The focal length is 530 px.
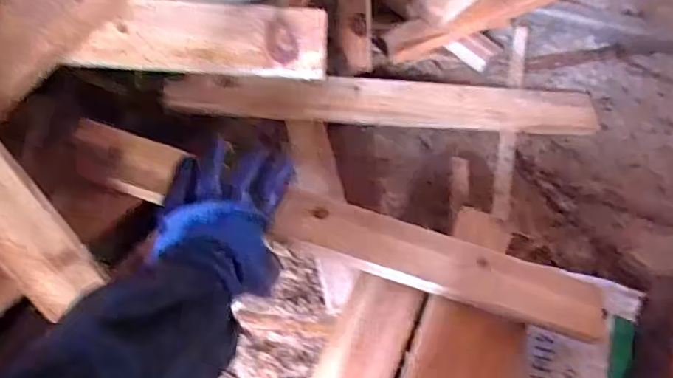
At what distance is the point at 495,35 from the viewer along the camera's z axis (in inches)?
27.85

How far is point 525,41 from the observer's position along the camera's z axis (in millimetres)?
716

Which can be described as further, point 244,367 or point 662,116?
point 662,116

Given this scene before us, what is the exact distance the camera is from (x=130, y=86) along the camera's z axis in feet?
2.15

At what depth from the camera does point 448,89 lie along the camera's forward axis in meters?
0.63

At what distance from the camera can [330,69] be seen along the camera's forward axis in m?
0.67

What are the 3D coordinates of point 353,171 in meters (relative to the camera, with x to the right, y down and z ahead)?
(0.020, -0.020, 0.596)

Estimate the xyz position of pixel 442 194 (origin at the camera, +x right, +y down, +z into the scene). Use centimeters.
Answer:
(11.9, 0.6, 59.6)

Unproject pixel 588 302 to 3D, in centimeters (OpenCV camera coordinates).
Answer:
(22.1, 10.0, 46.5)

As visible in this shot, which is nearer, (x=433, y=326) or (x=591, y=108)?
(x=433, y=326)

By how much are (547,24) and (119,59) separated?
1.885ft

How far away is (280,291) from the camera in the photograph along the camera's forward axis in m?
0.52

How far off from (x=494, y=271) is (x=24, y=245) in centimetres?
38.9

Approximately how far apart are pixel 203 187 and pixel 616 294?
415mm

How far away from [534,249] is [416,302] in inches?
6.39

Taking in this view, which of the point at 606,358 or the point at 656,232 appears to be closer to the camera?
the point at 606,358

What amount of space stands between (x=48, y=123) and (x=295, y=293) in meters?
0.35

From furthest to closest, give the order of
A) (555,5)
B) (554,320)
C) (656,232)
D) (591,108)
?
(555,5) > (591,108) > (656,232) > (554,320)

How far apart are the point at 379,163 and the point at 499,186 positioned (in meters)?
0.14

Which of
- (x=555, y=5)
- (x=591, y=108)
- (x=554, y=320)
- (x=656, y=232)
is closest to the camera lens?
(x=554, y=320)

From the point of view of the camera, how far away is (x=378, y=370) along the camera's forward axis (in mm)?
444

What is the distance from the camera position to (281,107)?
1.901 feet

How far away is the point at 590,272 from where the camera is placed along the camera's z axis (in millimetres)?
545
